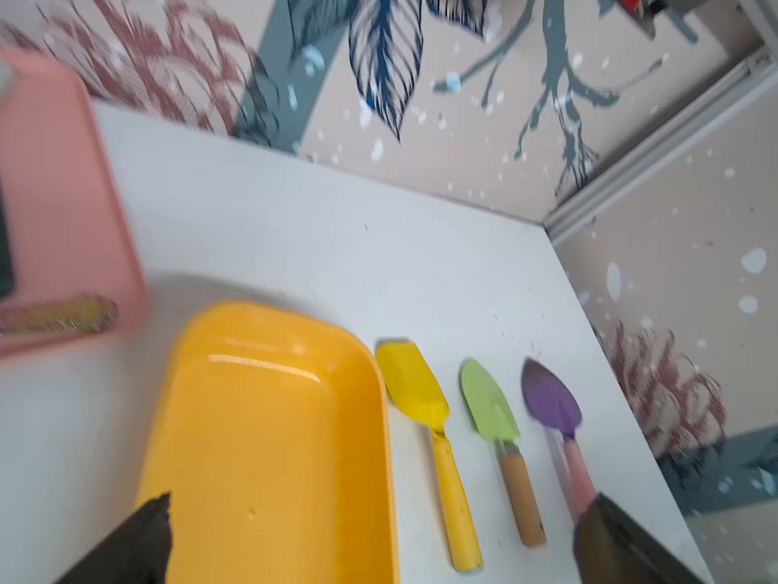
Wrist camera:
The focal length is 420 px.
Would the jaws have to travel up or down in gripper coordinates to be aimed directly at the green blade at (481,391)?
Down.
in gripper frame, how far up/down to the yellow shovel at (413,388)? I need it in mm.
192 mm down.
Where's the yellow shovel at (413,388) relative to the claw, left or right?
Right.
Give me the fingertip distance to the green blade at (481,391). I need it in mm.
423 mm.
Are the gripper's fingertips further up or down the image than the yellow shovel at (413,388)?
Down.
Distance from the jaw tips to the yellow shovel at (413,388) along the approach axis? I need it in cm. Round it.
26 cm.
